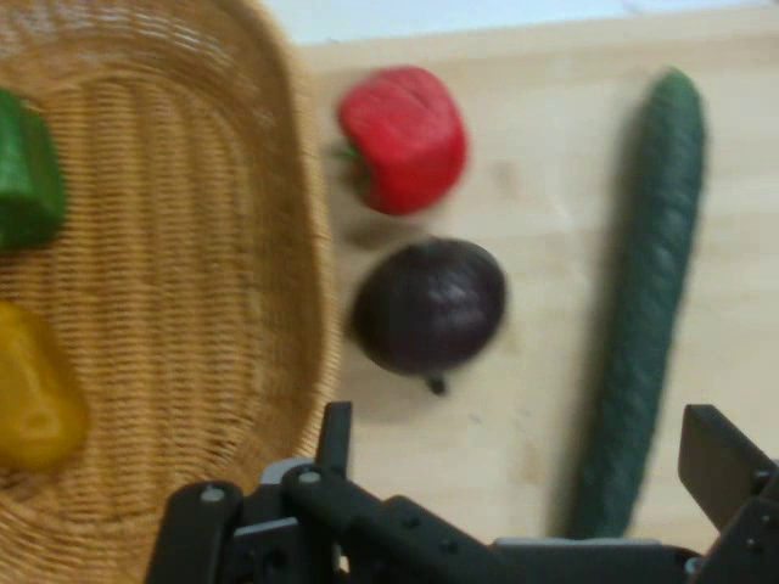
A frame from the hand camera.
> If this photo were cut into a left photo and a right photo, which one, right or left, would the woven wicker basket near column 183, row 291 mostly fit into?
left
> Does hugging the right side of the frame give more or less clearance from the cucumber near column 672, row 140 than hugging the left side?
less
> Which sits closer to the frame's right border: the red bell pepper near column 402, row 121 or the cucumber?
the cucumber
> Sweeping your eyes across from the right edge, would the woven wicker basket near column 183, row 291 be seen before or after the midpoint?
after
